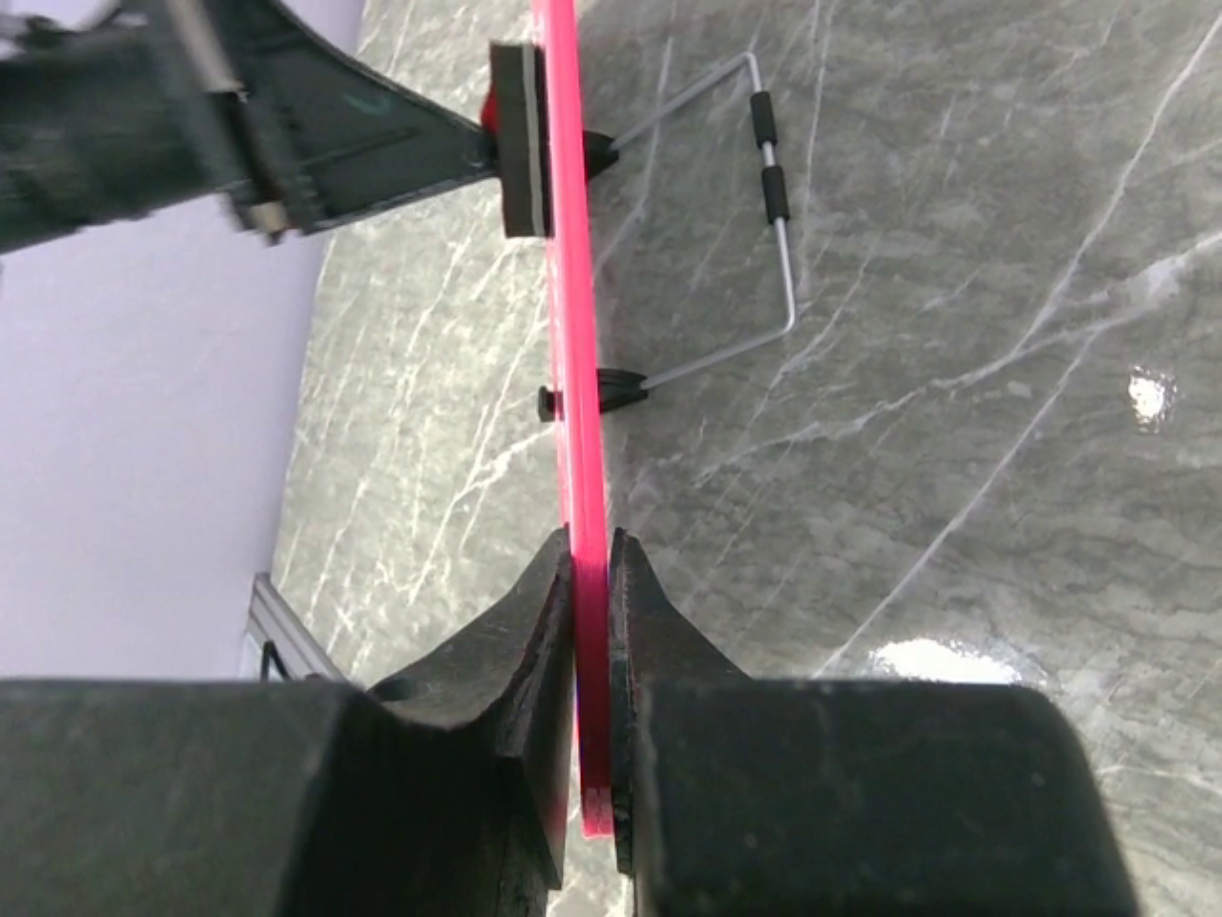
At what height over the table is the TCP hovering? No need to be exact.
8 in
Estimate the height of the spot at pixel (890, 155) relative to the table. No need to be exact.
0 in
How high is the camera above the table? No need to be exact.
12 in
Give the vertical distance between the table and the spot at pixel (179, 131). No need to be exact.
9 in
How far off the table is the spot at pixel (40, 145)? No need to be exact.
11 in
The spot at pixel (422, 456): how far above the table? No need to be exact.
0 in
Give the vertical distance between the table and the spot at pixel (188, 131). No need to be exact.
9 in
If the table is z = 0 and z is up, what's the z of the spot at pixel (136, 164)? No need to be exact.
10 in
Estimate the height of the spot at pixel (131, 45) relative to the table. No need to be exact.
10 in
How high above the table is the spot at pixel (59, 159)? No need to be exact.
11 in
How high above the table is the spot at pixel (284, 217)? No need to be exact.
8 in
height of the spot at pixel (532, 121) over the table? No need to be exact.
5 in
